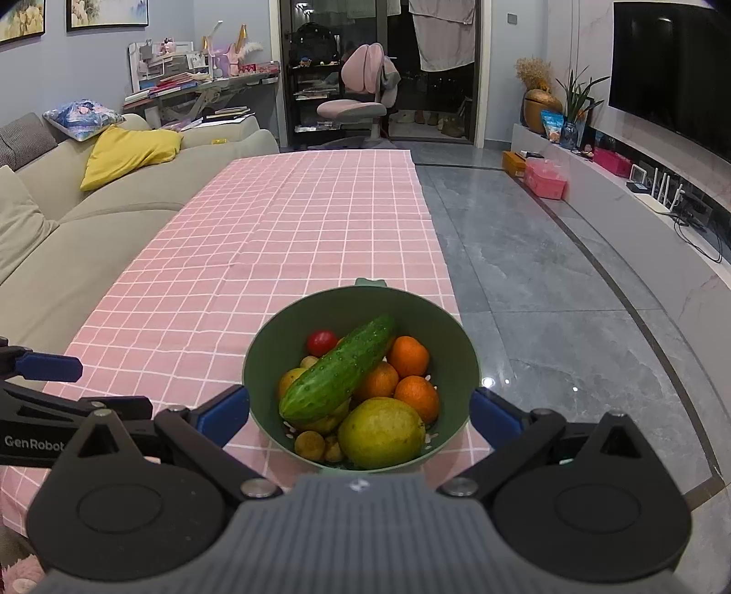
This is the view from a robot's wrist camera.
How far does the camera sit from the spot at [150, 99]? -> 1.41 metres
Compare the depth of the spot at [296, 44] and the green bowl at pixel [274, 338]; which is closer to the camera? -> the green bowl at pixel [274, 338]
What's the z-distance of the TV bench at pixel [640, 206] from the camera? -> 1.11 metres
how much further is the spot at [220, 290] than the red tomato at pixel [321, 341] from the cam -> 0.15 metres
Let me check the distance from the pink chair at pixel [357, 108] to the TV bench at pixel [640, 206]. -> 1.77 metres
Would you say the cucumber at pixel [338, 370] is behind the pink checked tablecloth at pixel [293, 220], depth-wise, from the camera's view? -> nope
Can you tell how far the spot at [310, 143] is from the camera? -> 2.62 metres
